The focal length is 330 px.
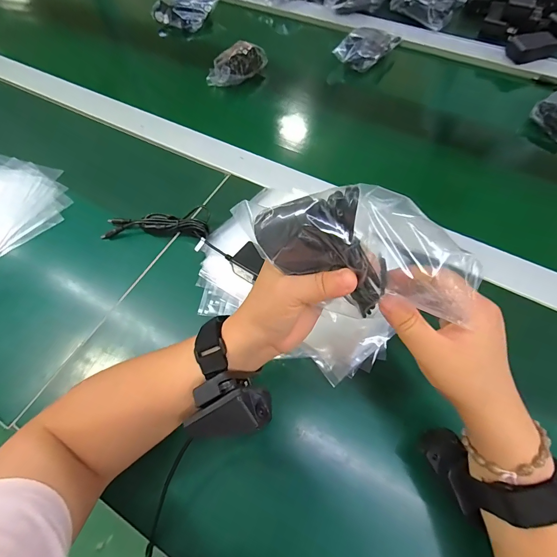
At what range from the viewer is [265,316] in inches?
9.54

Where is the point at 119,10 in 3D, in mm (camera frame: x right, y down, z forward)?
(-482, -812, 1004)

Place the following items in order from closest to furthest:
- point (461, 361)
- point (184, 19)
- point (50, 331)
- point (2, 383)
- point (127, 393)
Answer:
1. point (461, 361)
2. point (127, 393)
3. point (2, 383)
4. point (50, 331)
5. point (184, 19)

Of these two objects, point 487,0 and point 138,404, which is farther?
point 487,0

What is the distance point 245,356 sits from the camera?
0.868ft

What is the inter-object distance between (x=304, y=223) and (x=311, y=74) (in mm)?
1337

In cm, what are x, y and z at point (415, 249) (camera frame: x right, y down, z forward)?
(8.5, -1.8, 20.6)

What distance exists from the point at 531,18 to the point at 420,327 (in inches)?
29.19

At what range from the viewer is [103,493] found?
29.2cm

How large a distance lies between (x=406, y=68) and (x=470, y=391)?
122.8 cm

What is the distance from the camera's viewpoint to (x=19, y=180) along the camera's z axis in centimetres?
49.3

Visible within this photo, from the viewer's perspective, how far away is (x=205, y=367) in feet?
0.86

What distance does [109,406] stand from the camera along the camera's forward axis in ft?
0.91

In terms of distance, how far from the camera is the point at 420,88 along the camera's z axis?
1125mm

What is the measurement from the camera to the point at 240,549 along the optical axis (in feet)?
0.91

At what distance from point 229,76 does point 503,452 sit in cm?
64.0

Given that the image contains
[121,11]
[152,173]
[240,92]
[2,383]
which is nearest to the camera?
[2,383]

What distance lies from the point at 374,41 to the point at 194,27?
0.38m

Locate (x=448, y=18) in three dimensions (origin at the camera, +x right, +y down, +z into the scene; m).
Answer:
(0.341, -0.520, 0.665)

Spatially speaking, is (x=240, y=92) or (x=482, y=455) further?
(x=240, y=92)

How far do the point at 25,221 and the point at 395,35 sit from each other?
0.71 m

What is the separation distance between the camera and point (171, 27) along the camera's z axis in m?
0.73
